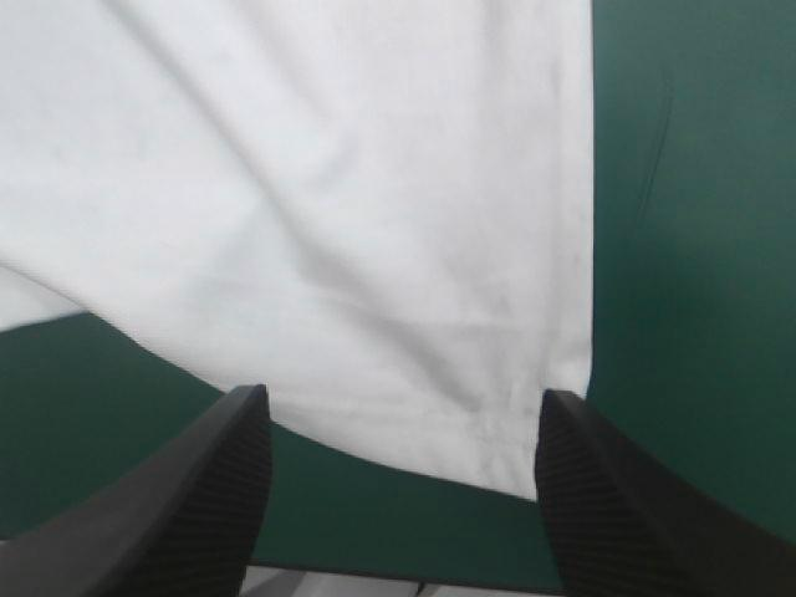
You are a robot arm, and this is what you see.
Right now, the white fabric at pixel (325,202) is 9 centimeters from the gripper tips.
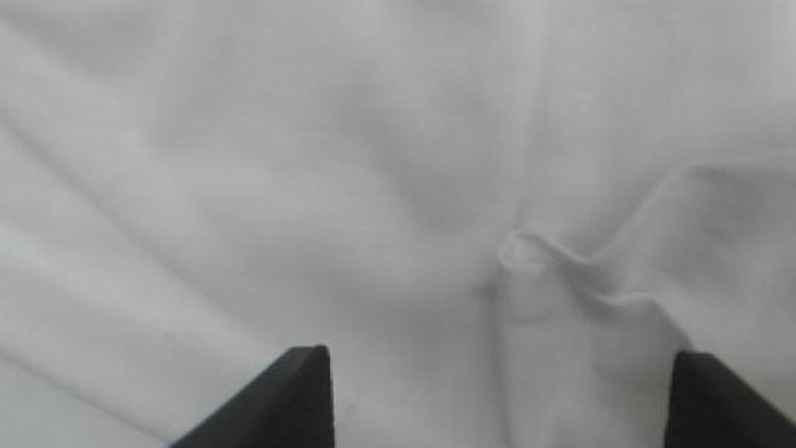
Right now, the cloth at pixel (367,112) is 7 centimeters from the gripper tips.
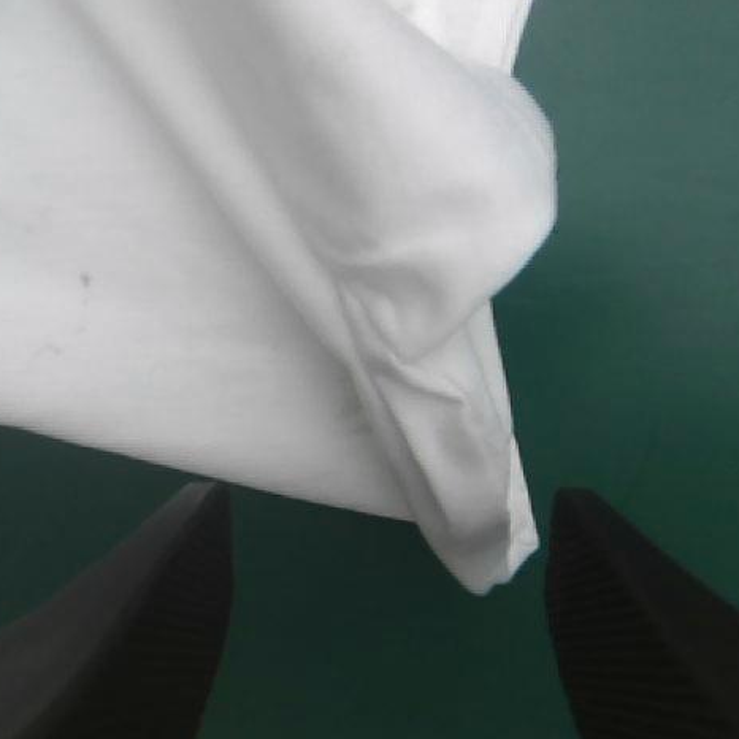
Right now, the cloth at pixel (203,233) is 8 centimeters from the gripper tips.
